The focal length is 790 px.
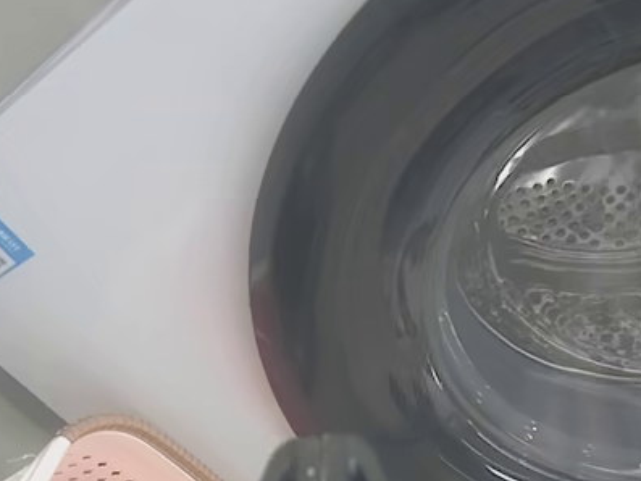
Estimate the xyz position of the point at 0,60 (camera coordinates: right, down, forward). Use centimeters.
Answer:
(-31.2, -17.3, 83.0)

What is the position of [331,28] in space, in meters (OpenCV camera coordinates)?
(0.006, -0.099, 0.406)

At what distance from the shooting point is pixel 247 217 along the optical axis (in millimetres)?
477

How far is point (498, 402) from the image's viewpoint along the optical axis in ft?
1.71

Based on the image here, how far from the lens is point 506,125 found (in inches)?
15.95

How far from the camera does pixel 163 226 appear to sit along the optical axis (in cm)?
49.8

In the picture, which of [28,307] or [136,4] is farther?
[28,307]

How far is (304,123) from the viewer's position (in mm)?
406

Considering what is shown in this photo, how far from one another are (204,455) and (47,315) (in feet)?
0.53

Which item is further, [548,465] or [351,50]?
[548,465]

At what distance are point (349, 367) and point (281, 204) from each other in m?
0.11

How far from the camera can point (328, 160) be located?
41.1 centimetres

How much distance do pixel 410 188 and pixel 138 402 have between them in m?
0.29

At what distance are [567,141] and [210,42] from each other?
0.20 m

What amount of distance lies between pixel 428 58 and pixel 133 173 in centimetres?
19.4

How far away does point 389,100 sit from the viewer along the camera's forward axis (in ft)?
1.28

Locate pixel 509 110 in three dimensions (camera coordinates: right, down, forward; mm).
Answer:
(91, -61, 397)

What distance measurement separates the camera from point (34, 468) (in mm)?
431

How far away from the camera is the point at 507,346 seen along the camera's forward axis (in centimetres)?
52.3

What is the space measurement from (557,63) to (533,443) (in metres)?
0.26

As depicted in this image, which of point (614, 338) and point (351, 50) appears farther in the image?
point (614, 338)
